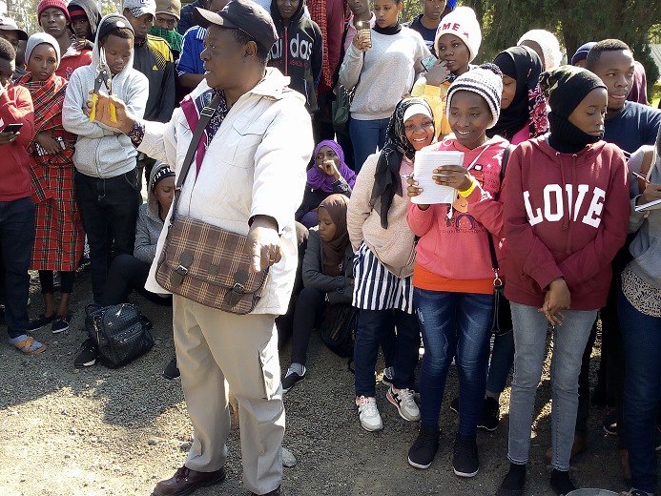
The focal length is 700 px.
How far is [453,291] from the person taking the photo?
11.7 feet

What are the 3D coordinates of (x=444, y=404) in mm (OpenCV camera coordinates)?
(708, 985, 4483)

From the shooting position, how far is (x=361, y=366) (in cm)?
428

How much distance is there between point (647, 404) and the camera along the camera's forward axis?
3340mm

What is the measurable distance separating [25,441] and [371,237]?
2318 mm

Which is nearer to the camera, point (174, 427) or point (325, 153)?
point (174, 427)

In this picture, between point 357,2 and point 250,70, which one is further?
point 357,2

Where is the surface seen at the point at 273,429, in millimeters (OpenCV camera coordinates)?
(-263, 833, 3220)

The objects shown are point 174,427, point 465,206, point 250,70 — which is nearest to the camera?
point 250,70

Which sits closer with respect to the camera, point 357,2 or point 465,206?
point 465,206

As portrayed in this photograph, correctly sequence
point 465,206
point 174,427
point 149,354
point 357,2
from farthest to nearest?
point 357,2 > point 149,354 > point 174,427 > point 465,206

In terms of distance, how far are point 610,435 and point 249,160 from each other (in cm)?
267

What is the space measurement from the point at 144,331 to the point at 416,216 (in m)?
2.37

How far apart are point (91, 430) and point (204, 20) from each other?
2.56m

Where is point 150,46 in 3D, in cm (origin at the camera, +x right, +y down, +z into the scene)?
(-152, -170, 584)

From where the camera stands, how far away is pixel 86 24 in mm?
6262

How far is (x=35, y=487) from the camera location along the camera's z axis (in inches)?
139

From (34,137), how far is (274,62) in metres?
1.94

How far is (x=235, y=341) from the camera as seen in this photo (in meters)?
3.05

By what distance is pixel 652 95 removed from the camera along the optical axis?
16115mm

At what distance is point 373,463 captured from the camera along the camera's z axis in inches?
153

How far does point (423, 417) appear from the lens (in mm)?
3853

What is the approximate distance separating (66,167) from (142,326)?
4.79 ft
